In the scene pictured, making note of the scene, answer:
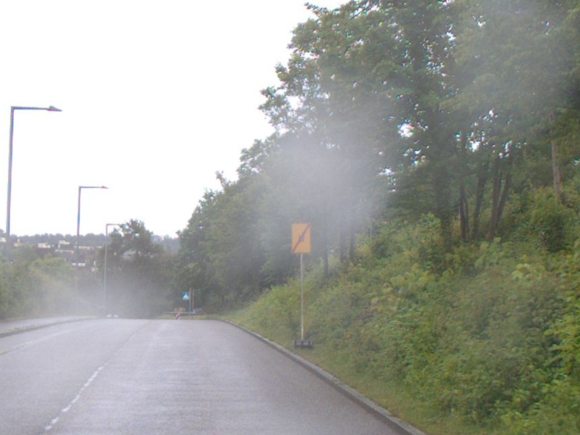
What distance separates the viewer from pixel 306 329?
27.4m

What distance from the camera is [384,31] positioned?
24660 mm

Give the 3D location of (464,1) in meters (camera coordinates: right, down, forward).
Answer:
(2.24, -2.66, 15.63)

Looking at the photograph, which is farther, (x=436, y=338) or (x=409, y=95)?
(x=409, y=95)

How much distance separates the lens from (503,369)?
1179 cm

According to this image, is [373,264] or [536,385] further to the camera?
[373,264]

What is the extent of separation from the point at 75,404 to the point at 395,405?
3.82 m

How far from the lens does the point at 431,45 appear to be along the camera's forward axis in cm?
2657

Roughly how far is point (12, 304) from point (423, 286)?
28625 mm

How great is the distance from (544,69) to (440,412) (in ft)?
19.5

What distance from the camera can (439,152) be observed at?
76.9 feet

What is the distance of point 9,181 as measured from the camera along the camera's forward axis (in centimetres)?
4635

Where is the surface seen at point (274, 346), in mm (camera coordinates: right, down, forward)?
(-351, 2870, 27675)

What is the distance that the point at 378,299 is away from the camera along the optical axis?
22.2 metres

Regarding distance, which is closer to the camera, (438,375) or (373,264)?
(438,375)

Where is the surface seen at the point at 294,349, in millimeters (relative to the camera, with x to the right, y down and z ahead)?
(84, 2690, 25199)

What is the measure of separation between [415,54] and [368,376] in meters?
9.10

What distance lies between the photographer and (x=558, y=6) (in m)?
15.6

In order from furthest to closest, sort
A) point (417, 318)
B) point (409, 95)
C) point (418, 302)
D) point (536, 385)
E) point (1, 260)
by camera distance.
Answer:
point (1, 260)
point (409, 95)
point (418, 302)
point (417, 318)
point (536, 385)

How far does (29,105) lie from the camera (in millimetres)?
46614

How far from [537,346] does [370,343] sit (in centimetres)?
675

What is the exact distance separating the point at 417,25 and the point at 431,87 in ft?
3.97

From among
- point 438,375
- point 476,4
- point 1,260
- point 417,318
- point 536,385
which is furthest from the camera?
point 1,260
